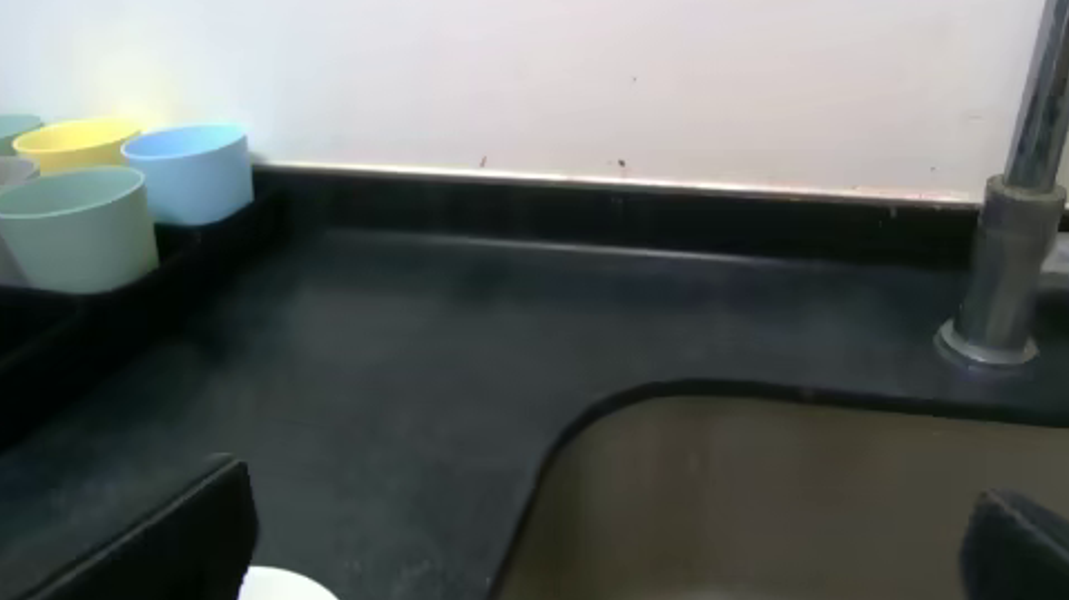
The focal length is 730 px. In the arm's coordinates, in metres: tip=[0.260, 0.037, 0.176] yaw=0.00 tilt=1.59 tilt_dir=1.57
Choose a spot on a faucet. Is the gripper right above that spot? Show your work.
Faucet: at (1058, 114)
Where the gripper would land: below the picture
Error right in the picture ≈ 0.201 m
Error up in the picture ≈ 0.254 m
Picture right, in the arm's axes = (cos(yaw), sin(yaw)) = (cos(0.00), sin(0.00)) = (1.000, 0.000)
Picture up, in the arm's axes = (-sin(yaw), cos(yaw)) = (0.000, 1.000)
Move = error right * picture right + error up * picture up = 0.201 * (1.000, 0.000) + 0.254 * (0.000, 1.000) = (0.201, 0.254) m
Goal = tip + move = (0.260, 0.037) + (0.201, 0.254) = (0.461, 0.291) m
Distance to move = sqrt(0.201^2 + 0.254^2) = 0.324 m
Lined up (within 0.02 m)? 0.324 >= 0.02, so no
